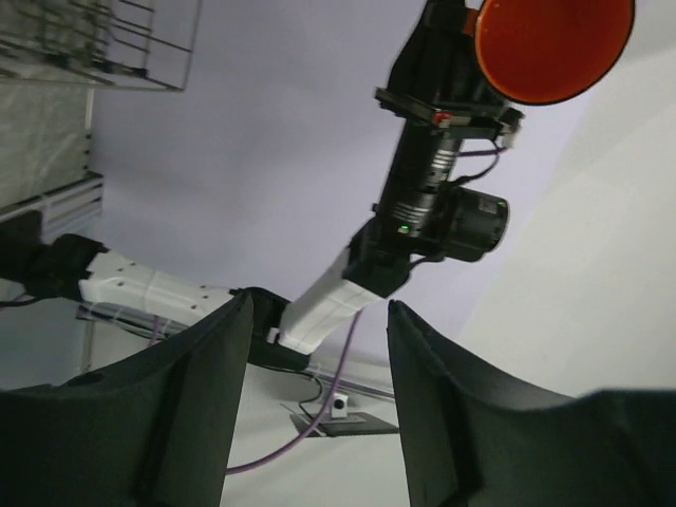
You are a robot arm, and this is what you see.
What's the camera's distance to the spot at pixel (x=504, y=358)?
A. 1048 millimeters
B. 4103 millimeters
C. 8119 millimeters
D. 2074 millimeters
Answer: A. 1048 millimeters
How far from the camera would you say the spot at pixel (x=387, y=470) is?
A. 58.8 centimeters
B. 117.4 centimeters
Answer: B. 117.4 centimeters
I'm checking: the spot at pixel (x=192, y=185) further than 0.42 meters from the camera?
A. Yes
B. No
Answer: A. Yes
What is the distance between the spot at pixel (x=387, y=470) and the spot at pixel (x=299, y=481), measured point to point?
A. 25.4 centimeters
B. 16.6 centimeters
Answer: A. 25.4 centimeters
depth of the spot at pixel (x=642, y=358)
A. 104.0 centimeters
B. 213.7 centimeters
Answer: A. 104.0 centimeters
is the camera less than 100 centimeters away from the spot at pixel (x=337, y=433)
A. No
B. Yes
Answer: B. Yes
